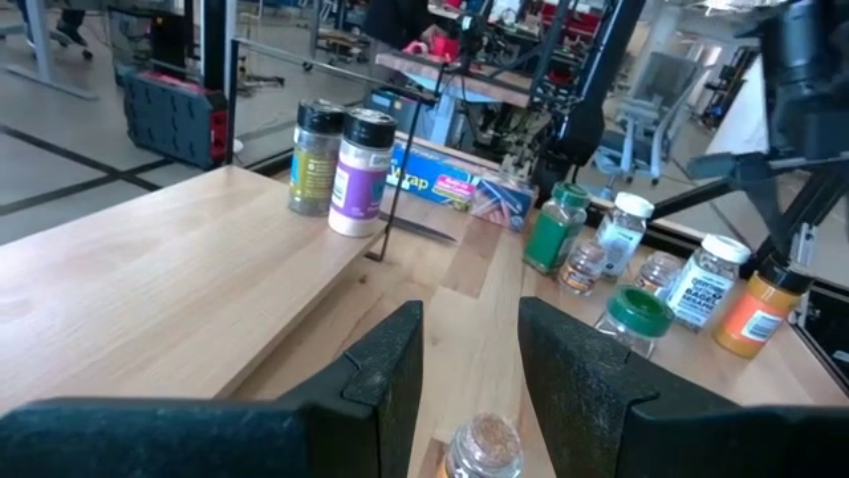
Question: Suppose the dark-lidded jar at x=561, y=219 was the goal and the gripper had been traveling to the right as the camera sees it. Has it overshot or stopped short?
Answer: Stopped short

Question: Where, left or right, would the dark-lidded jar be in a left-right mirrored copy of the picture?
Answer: Left

